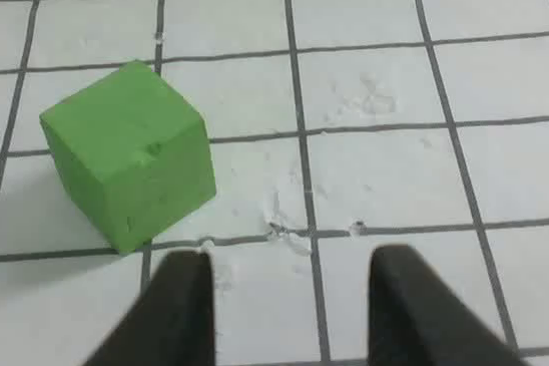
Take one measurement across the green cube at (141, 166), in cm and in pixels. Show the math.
Physical size ≈ 4.8 cm
Endpoints: (88, 86), (178, 221)
Apparent size = sqrt((178 - 88)^2 + (221 - 86)^2) = 162 px
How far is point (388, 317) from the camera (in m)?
0.100
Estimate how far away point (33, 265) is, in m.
0.264
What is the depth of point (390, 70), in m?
0.313
